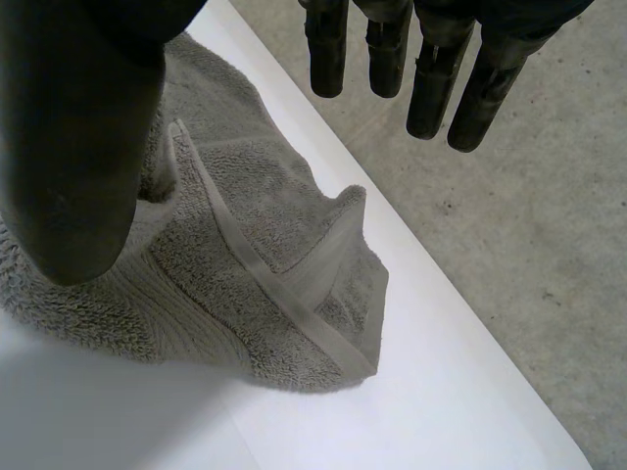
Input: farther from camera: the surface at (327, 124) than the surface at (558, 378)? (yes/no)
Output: yes
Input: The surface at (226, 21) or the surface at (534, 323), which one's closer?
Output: It's the surface at (534, 323).
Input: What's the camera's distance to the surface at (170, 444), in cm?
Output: Somewhere near 15.8 centimetres.
